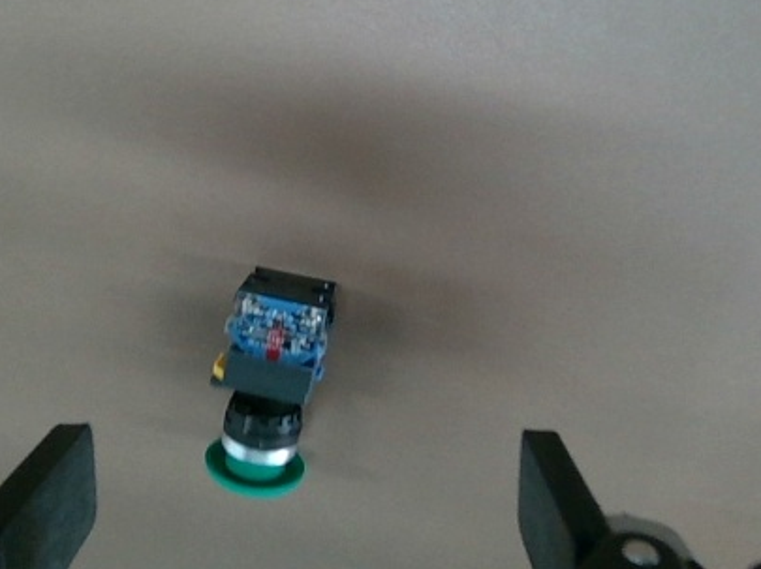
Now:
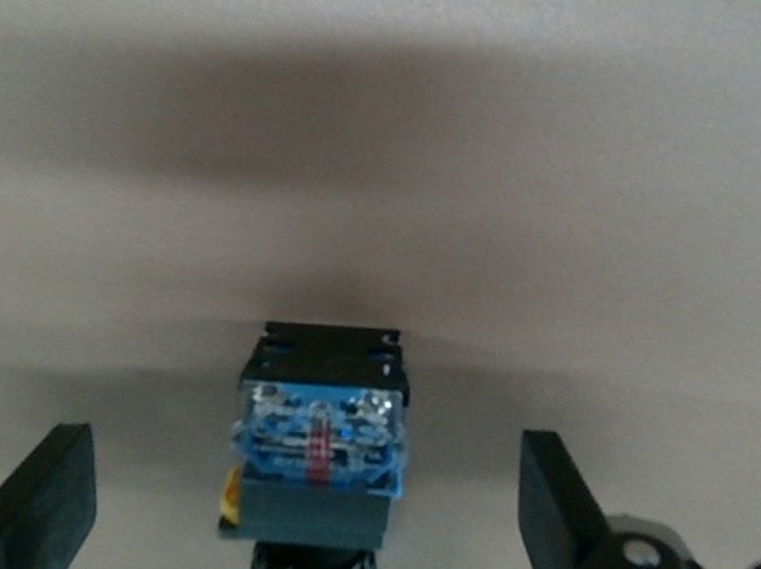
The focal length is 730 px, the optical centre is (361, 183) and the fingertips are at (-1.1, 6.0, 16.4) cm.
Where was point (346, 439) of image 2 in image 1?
[292, 334]
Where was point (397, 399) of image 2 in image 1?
[324, 316]
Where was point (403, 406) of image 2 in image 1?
[327, 321]
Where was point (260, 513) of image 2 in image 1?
[236, 374]
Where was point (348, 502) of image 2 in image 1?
[288, 373]
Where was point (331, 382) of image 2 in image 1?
[289, 299]
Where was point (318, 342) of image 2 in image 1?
[285, 280]
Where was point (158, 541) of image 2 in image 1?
[167, 398]
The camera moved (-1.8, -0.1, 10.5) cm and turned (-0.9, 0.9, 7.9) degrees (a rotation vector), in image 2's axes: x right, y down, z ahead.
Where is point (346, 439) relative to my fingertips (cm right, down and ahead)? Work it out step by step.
In image 1: (292, 334)
Lens distortion: small
With the camera's turn undone = (292, 334) rotated by (0.9, -0.9, -7.9) degrees = (301, 331)
Disparity in y = 331 - 439 = -108 px
Pixels from centre = 331 - 183 = 148 px
Depth = (focal length * move down - pixels from centre * move ahead) / disparity = (730 * (-0.1) - 148 * 10.5) / (-108) = (-73 - 1554) / (-108) = -1627 / (-108) = 15.1 cm
Right of the camera = (x - centre x) * depth / focal length = (346 - 361) * 15.1 / 730 = -0.3 cm
Down from the camera = (y - centre y) * depth / focal length = (439 - 183) * 15.1 / 730 = 5.3 cm
From the fingertips = (right, down, depth) - fingertips = (-0.3, 5.3, 15.1) - (-1.1, 6.0, 16.4) = (0.8, -0.7, -1.3) cm
Between the fingers? yes
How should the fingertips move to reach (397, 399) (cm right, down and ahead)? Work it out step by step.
In image 1: (324, 316)
Lens distortion: small
With the camera's turn undone = (324, 316) rotated by (0.9, -0.9, -7.9) degrees = (330, 309)
Disparity in y = 309 - 399 = -90 px
Pixels from centre = 309 - 183 = 126 px
Depth = (focal length * move down - pixels from centre * move ahead) / disparity = (730 * (-0.1) - 126 * 10.5) / (-90) = (-73 - 1323) / (-90) = -1396 / (-90) = 15.5 cm
Right of the camera = (x - centre x) * depth / focal length = (397 - 361) * 15.5 / 730 = 0.8 cm
Down from the camera = (y - centre y) * depth / focal length = (399 - 183) * 15.5 / 730 = 4.6 cm
From the fingertips = (right, down, depth) - fingertips = (0.8, 4.6, 15.5) - (-1.1, 6.0, 16.4) = (1.9, -1.4, -0.9) cm
Between the fingers? maybe
